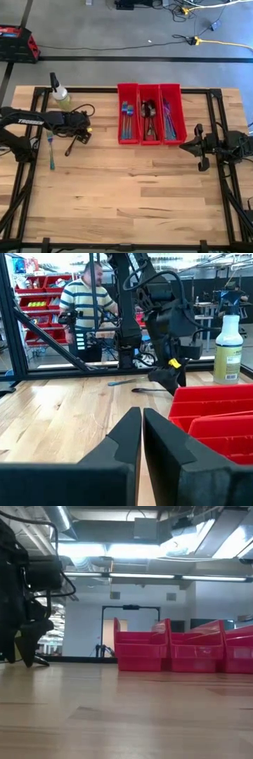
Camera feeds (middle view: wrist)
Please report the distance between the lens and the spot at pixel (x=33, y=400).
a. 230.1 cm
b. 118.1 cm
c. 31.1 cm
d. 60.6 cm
d
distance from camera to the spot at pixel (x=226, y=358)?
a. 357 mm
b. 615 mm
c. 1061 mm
b
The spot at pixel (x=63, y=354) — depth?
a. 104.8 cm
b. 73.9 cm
b
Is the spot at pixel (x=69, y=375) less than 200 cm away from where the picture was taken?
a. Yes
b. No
a
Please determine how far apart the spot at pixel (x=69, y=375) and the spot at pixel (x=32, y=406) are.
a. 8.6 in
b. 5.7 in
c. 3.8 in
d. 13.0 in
a
